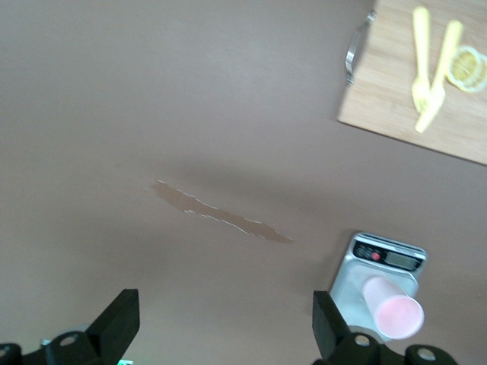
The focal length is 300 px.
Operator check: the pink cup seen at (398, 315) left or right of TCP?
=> From what I can see, right.
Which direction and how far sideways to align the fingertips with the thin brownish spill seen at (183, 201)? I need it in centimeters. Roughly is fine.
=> 11 centimeters left or so.
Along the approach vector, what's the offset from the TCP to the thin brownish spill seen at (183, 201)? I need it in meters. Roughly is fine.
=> Still 0.39 meters.
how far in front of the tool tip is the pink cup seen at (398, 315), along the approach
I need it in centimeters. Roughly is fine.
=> 29 centimeters in the pointing direction.
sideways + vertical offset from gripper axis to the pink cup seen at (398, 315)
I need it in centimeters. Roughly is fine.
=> Move the gripper 25 centimeters right and 17 centimeters down.
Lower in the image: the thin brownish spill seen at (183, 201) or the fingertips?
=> In the image, the fingertips appear lower than the thin brownish spill seen at (183, 201).
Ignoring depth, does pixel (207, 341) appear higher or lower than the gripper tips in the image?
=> In the image, pixel (207, 341) appears lower than the gripper tips.
